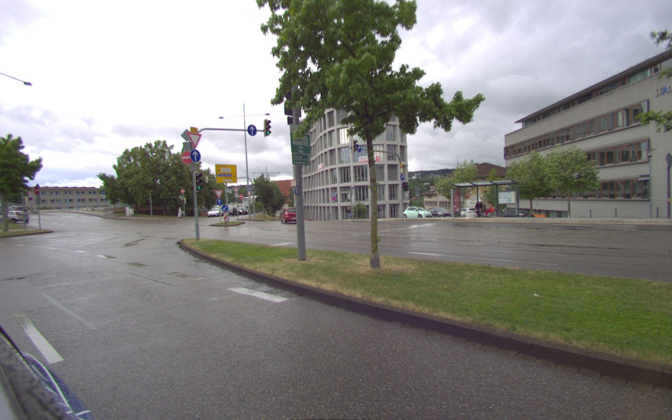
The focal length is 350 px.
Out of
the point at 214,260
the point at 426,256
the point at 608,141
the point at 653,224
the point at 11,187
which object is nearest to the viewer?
the point at 214,260

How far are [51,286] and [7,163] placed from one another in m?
24.0

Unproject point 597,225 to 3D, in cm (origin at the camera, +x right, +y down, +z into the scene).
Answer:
(1530, 91, 2000)

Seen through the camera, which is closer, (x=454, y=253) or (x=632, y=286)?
(x=632, y=286)

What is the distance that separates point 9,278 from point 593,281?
12895 millimetres

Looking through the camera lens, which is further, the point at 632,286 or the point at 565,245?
the point at 565,245

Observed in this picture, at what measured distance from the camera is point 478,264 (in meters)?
8.69

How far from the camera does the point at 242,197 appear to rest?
42.4m

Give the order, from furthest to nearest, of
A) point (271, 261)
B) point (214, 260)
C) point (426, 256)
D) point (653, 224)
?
point (653, 224), point (426, 256), point (214, 260), point (271, 261)

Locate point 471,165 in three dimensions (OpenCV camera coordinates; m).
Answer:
(13.55, -4.08, 33.65)

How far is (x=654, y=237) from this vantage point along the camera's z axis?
14.9 m

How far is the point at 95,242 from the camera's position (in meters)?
19.0

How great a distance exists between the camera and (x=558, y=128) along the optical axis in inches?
1671

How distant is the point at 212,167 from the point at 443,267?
28.3 metres

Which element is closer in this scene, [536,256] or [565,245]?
[536,256]

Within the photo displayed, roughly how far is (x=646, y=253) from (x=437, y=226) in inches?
557

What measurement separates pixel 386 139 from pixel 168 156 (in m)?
38.7

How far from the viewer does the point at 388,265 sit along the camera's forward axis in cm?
865

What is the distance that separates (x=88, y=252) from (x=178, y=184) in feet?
148

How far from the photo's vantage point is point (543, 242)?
14042mm

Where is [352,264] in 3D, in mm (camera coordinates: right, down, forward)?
(534, 1343, 8639)

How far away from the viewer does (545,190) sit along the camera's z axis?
31.7m

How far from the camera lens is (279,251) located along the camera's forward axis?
1195 cm
